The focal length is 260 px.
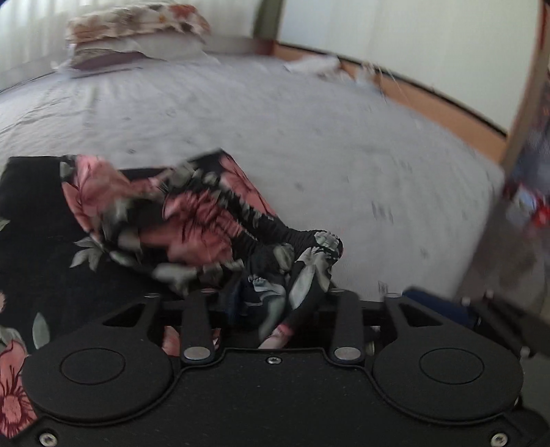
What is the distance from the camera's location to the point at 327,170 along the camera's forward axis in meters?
0.345

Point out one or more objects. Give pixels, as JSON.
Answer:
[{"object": "floral pants", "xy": [193, 220]}]

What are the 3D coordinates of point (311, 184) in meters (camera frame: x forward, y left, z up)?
(0.306, -0.045, 0.040)

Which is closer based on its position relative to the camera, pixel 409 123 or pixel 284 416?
pixel 284 416

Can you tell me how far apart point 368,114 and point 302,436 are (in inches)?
29.46

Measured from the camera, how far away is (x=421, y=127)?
687 millimetres

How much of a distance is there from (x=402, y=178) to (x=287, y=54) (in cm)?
149.6

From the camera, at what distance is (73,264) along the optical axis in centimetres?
15.1

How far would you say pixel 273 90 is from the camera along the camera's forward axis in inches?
27.42

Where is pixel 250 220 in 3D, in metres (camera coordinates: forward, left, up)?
(0.176, 0.016, -0.002)

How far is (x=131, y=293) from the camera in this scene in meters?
0.147

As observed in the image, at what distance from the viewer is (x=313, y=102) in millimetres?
651

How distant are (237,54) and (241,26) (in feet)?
0.706

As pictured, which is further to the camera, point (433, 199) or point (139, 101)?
point (139, 101)

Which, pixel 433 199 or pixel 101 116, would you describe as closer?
pixel 433 199

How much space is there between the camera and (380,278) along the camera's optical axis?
202 millimetres

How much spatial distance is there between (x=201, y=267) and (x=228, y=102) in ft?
1.593

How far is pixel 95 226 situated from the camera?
150 mm
